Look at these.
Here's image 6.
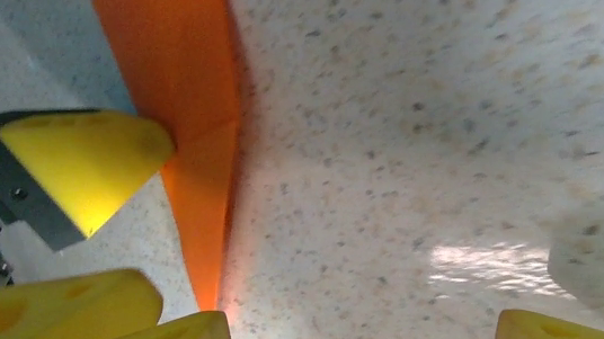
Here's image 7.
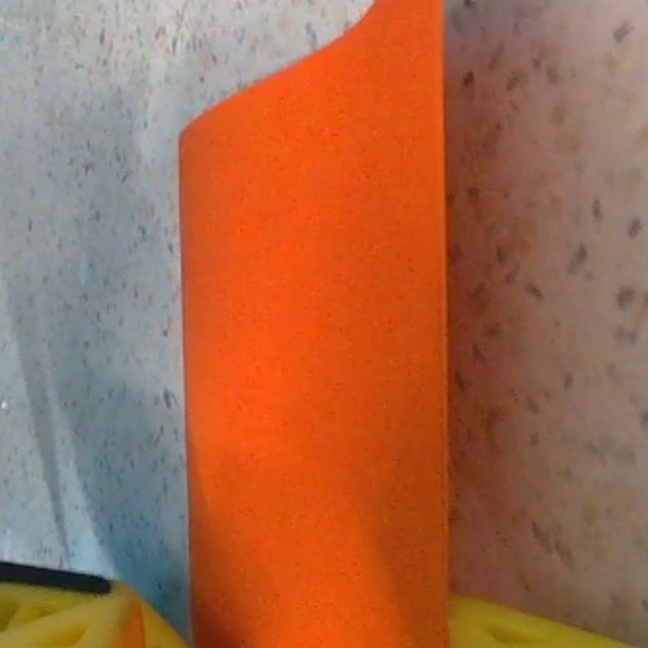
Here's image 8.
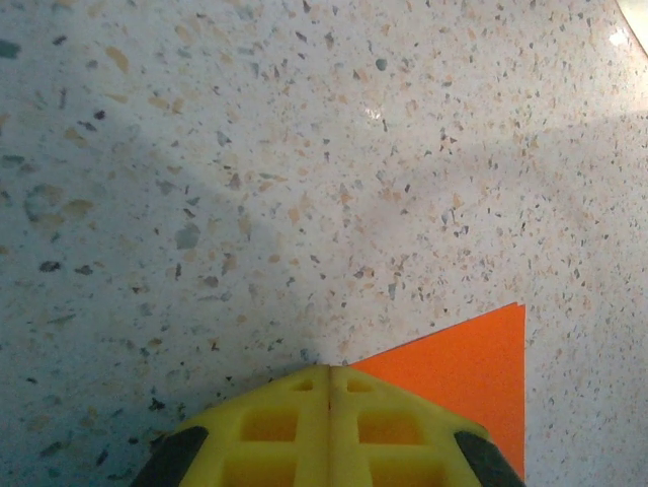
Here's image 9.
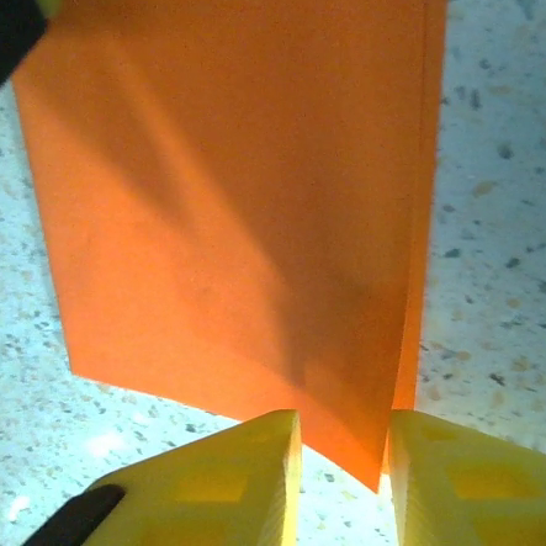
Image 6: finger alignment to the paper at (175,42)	7.2 centimetres to the left, 4.1 centimetres up
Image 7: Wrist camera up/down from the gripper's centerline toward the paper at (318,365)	up
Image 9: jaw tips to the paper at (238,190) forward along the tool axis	2.5 centimetres
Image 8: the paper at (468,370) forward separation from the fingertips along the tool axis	2.6 centimetres
